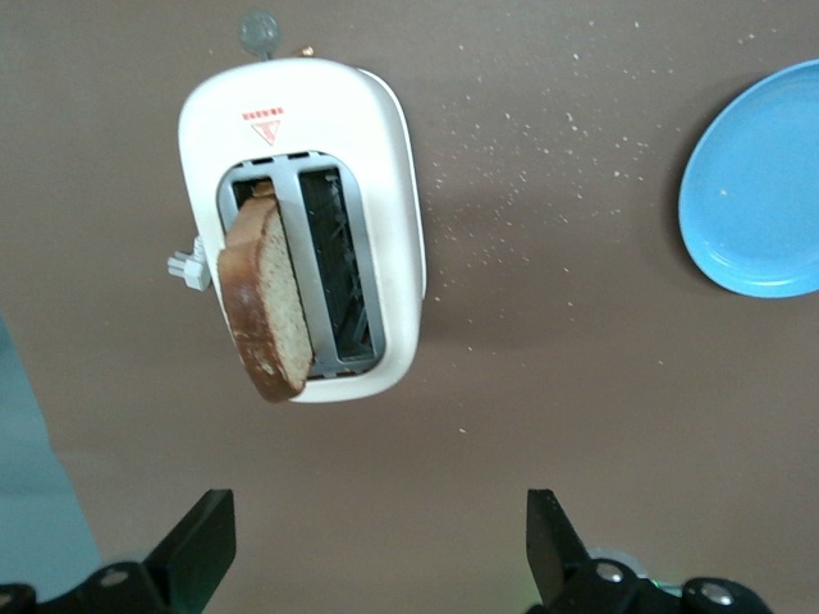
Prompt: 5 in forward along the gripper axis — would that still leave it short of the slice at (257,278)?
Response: No

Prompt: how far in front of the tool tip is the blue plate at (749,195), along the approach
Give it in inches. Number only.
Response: 11.3

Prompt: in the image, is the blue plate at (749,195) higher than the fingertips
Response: Yes

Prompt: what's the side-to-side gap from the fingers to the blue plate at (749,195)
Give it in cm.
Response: 30.9 to the right

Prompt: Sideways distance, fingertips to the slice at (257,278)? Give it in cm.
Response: 6.8 to the left

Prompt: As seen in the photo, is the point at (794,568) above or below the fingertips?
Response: Below

